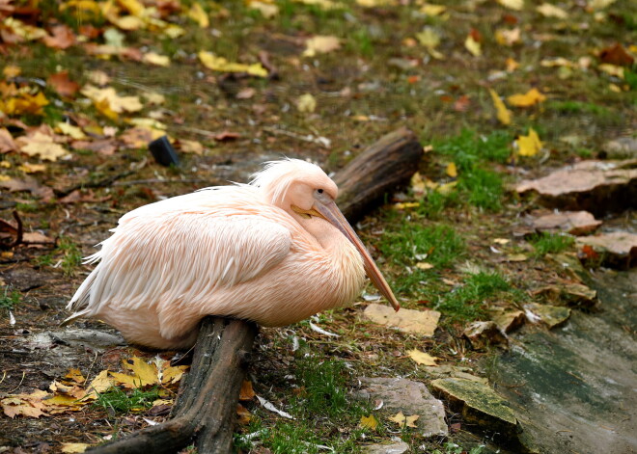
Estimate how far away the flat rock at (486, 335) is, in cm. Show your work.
Edge pixels: (463, 336), (505, 334)
Physical size ≈ 27.2 cm
Apparent size = √((505 - 463)² + (336 - 334)²) = 42 px
Focal length ≈ 1460 px
Distance from the camera = focal length · physical size / apparent size = 1460 · 27.2 / 42 = 945.5 cm
